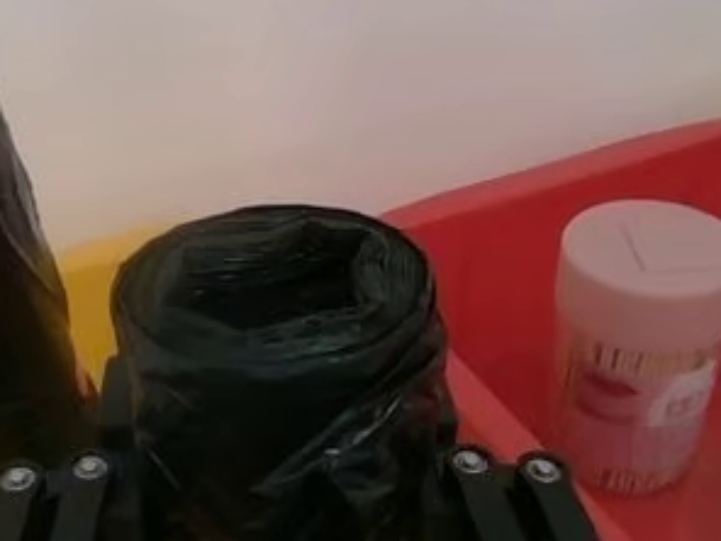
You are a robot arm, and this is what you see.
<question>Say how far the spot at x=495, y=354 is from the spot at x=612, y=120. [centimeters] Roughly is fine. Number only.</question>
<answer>13</answer>
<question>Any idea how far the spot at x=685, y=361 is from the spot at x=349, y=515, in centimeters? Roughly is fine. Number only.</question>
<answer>17</answer>
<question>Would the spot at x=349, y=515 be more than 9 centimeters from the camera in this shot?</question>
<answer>Yes.</answer>
